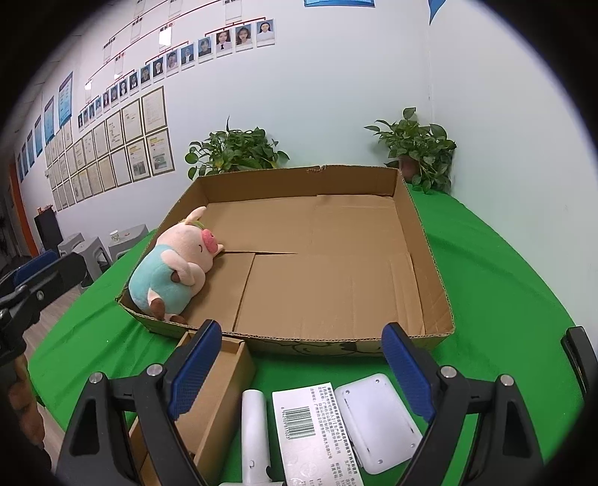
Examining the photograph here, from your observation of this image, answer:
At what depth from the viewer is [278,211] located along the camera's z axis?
45.7 cm

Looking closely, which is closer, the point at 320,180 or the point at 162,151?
the point at 320,180

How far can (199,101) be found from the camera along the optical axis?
102.9 cm

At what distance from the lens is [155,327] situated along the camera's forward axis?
0.272m

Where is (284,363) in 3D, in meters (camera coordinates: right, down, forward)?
(-0.020, 0.128, 0.260)

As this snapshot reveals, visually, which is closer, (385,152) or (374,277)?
(374,277)

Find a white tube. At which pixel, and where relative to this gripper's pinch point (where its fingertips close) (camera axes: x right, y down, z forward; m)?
[254,430], offset (-0.042, 0.117, 0.032)

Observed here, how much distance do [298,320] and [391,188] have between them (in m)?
0.327

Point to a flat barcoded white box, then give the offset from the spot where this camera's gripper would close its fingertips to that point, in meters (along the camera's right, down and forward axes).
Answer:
(318,434), offset (0.014, 0.113, 0.024)

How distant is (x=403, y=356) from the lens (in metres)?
0.083

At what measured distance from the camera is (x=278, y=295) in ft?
1.076

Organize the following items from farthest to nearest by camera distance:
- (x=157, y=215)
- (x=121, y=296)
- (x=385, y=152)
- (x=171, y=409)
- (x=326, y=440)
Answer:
(x=157, y=215) > (x=385, y=152) > (x=121, y=296) > (x=326, y=440) > (x=171, y=409)

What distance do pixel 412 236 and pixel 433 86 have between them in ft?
3.405

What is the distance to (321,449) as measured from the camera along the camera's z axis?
0.140 metres

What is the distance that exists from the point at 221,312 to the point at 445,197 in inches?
35.83

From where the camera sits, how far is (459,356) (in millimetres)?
230

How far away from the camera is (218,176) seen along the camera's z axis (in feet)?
1.520

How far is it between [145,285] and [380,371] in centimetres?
31.8

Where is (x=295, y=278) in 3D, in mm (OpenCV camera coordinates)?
(-7, 31, 345)
